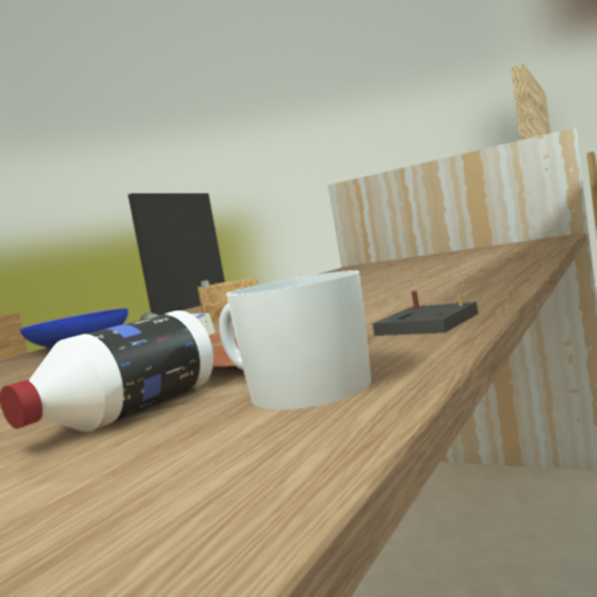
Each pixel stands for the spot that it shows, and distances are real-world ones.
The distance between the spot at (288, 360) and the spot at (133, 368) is 119 mm.
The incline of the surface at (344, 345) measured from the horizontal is 87°.
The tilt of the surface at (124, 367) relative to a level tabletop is 76°.
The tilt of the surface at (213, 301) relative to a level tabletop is 90°.
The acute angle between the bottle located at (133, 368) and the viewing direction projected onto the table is 37°.
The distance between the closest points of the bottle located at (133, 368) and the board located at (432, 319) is 195 mm.
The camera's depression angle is 5°.
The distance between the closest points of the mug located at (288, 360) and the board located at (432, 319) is 137 mm.
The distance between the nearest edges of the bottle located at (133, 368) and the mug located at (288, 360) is 14 mm.
